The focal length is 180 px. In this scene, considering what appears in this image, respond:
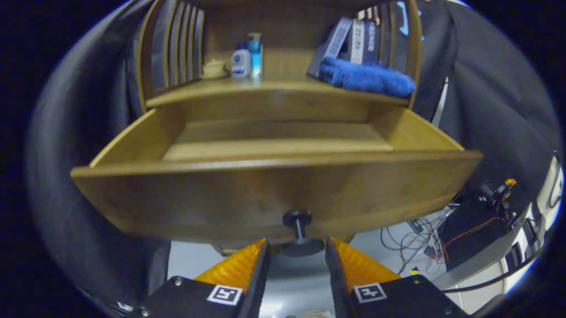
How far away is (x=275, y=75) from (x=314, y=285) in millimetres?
912

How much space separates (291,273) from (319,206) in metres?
0.711

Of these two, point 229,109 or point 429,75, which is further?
point 429,75

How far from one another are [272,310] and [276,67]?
3.472 ft

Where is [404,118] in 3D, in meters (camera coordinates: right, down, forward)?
(0.235, -0.097, 0.298)

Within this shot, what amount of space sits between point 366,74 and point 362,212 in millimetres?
261

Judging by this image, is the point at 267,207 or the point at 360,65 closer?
the point at 267,207

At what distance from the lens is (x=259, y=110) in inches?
17.21

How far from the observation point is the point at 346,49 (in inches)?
15.93

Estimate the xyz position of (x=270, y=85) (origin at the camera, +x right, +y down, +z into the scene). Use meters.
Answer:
(-0.026, -0.157, 0.316)

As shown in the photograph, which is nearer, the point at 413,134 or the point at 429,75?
the point at 413,134

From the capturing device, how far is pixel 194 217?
15.0cm

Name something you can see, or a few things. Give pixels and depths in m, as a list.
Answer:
- tabletop (272, 89): 0.287 m

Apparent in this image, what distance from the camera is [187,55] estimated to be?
1.316ft

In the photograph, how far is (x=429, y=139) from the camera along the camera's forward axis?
0.234 metres

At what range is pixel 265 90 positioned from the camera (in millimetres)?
288

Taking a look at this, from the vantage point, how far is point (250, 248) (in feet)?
0.394

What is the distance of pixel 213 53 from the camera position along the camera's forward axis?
508mm
